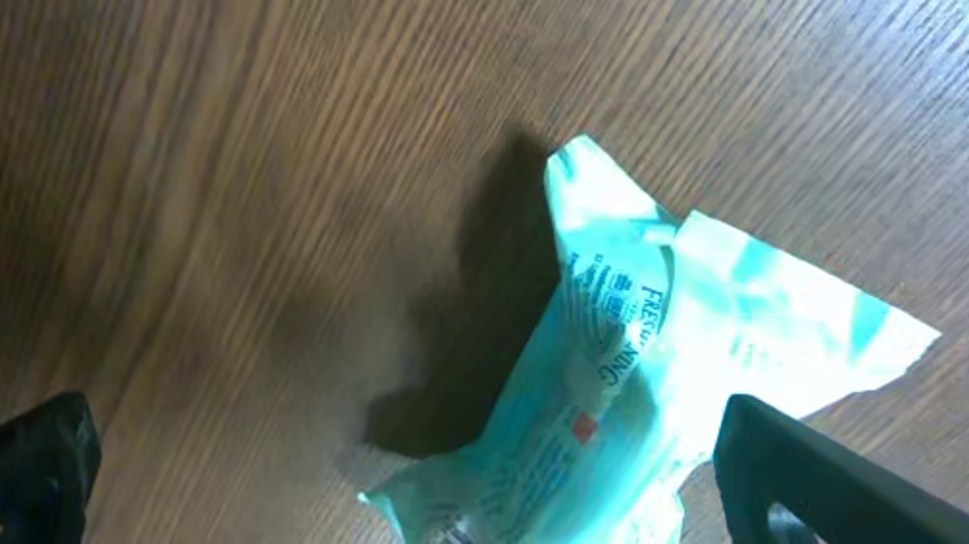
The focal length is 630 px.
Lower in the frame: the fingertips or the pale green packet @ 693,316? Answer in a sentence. In the frame, the fingertips appear lower than the pale green packet @ 693,316.
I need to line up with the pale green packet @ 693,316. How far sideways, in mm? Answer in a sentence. The horizontal offset in the image from the tool tip to the pale green packet @ 693,316 is 56 mm right.
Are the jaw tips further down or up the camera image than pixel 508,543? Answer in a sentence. The jaw tips are further up in the camera image.
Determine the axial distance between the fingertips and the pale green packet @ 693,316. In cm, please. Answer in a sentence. Ignoring sideways offset, the pale green packet @ 693,316 is ahead of the fingertips along the gripper's axis by 2.9 cm.
